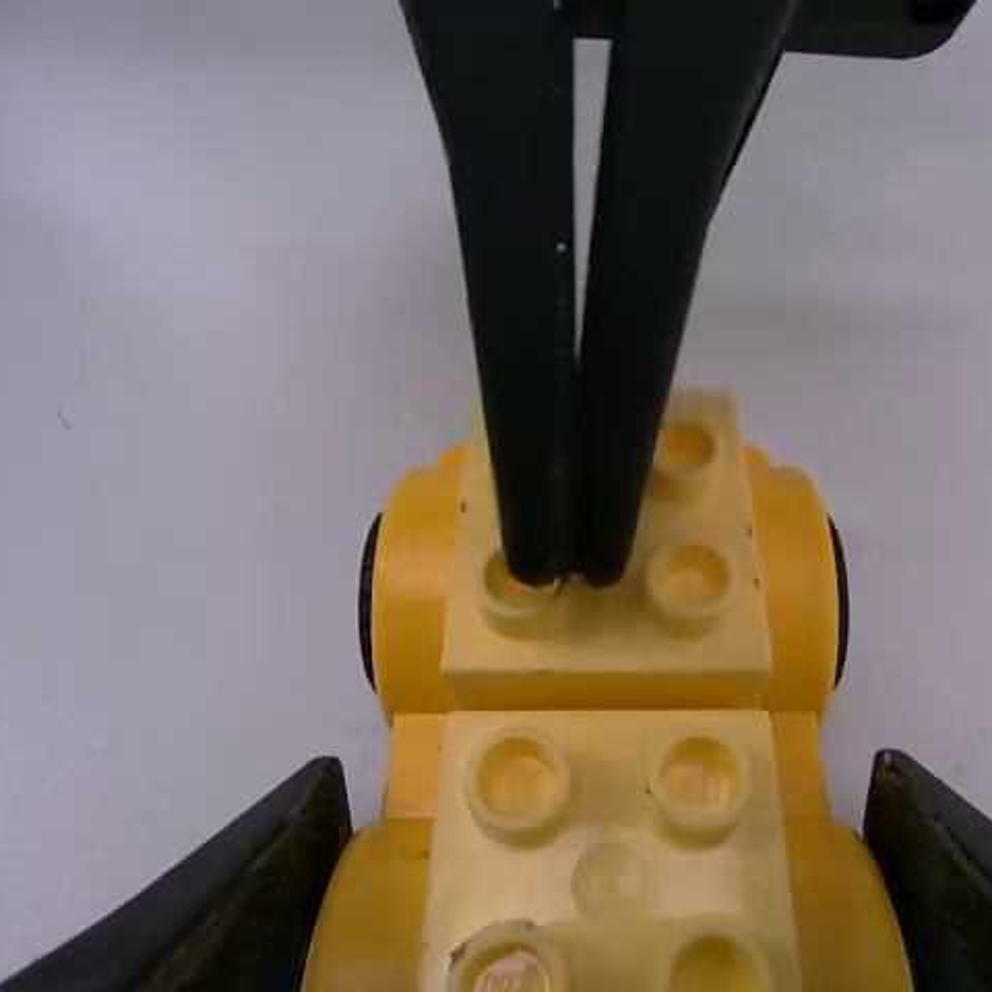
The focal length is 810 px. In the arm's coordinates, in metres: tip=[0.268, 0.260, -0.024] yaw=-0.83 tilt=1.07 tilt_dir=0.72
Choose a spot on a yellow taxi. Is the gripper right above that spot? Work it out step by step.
Yellow taxi: at (604, 618)
Spot straight below the gripper: (611, 802)
Offset right in the image ≈ -0.001 m
Offset up in the image ≈ 0.011 m
Image right, in the arm's axes = (cos(yaw), sin(yaw)) = (cos(-0.83), sin(-0.83)) = (0.675, -0.738)
Image up, in the arm's axes = (-sin(yaw), cos(yaw)) = (0.738, 0.675)
Move = offset right · image right + offset up · image up = -0.001 · (0.675, -0.738) + 0.011 · (0.738, 0.675) = (0.007, 0.008) m
Goal = tip + move = (0.268, 0.260) + (0.007, 0.008) = (0.275, 0.268) m
Length of the move = √(0.007² + 0.008²) = 0.011 m
Lined up (within 0.02 m)? 0.011 < 0.02, so yes
